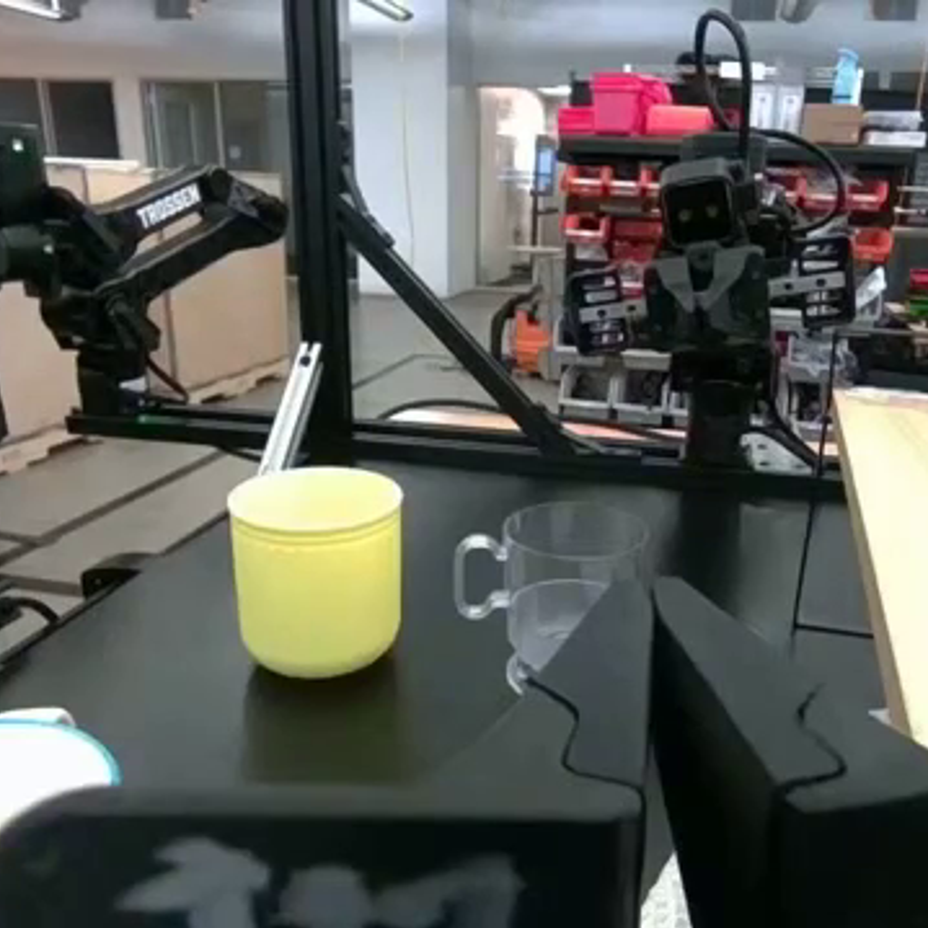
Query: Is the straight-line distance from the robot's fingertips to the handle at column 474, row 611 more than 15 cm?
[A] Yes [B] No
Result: A
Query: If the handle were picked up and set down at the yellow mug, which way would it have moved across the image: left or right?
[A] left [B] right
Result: A
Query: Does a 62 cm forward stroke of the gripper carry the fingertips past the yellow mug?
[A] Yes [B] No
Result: A
